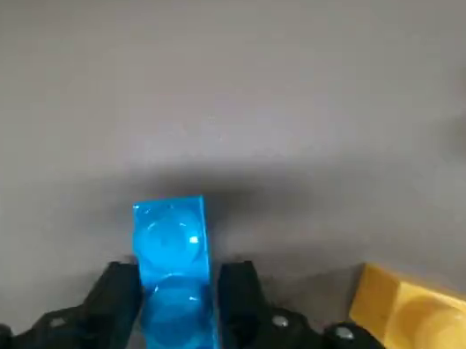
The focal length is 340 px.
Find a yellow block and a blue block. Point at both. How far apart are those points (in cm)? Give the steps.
Yellow block: at (428, 324), depth: about 13.1 cm
Blue block: at (178, 320), depth: about 13.2 cm
Gap across the image: about 9.7 cm
Depth gap = 13.2 - 13.1 = 0.1 cm
Straight-line distance = sqrt(gap across the image^2 + depth gap^2) = sqrt(9.7^2 + 0.1^2) = 9.7 cm
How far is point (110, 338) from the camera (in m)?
0.104
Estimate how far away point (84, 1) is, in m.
0.197
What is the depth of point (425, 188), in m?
0.184
